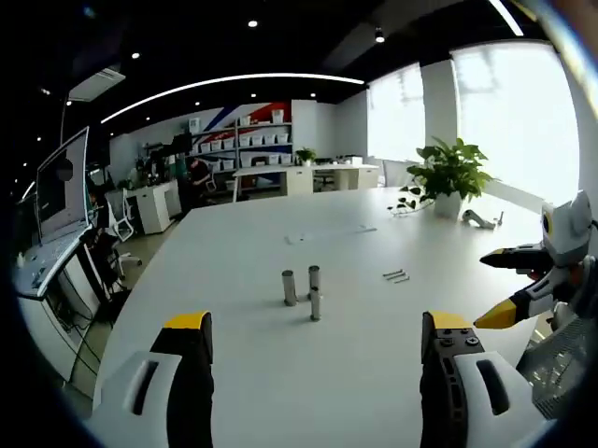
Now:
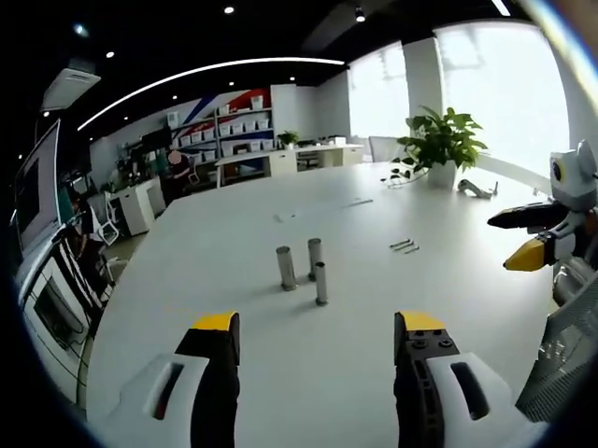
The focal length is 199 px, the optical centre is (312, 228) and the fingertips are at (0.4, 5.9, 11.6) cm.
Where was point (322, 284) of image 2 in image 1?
[316, 305]
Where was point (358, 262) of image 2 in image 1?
[353, 287]
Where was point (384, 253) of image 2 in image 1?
[378, 280]
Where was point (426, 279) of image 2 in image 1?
[411, 307]
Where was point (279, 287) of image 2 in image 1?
[282, 302]
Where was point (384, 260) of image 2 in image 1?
[378, 287]
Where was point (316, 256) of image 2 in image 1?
[314, 281]
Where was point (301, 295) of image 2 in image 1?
[300, 310]
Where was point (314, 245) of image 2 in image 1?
[313, 271]
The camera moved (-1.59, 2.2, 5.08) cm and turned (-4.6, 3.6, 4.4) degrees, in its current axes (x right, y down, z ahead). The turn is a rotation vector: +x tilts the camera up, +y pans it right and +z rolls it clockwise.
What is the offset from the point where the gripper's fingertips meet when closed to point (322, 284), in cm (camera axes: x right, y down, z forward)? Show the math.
Match in image 1: (316, 305)
Lens distortion: small
Corrected for the turn = (316, 305) rotated by (4.6, -3.6, -4.4) degrees = (309, 287)
Disparity in x = 309 - 322 = -13 px
Pixels from centre = 309 - 312 = -3 px
Depth = (focal length · move right - pixels from centre · move ahead) / disparity = (199 · (-1.59) - (-3) · 5.08) / (-13) = (-316.41 - (-15.24)) / (-13) = -301.17 / (-13) = 23.2 cm
Right of the camera ≈ 1.2 cm
Down from the camera ≈ 6.8 cm
From the fingertips = (right, down, depth) - fingertips = (1.2, 6.8, 23.2) - (0.4, 5.9, 11.6) = (0.8, 0.9, 11.6) cm
Between the fingers? no
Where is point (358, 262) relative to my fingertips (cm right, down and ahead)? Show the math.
Match in image 1: (353, 287)
Lens distortion: too large to triangulate
Depth by eye ≈ 32.5 cm
Right of the camera ≈ 7.7 cm
Down from the camera ≈ 5.7 cm
From the fingertips = (right, down, depth) - fingertips = (7.7, 5.7, 32.5) - (0.4, 5.9, 11.6) = (7.3, -0.2, 20.9) cm
Between the fingers? no
